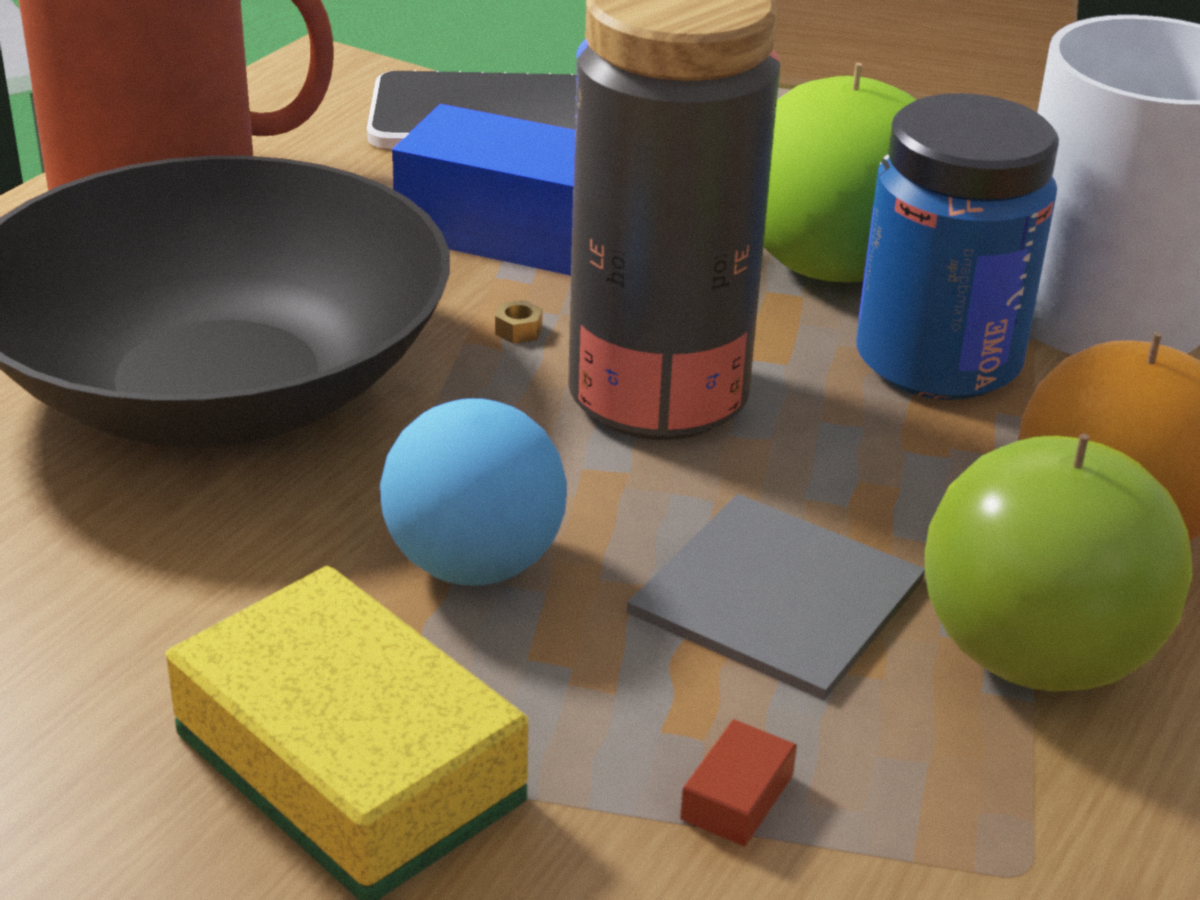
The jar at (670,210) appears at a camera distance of 23 inches.
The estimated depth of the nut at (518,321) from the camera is 27 inches.
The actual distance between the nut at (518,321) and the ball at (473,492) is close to 6 inches.
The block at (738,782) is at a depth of 19 inches.
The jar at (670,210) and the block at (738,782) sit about 7 inches from each other.
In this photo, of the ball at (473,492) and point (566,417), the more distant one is point (566,417).
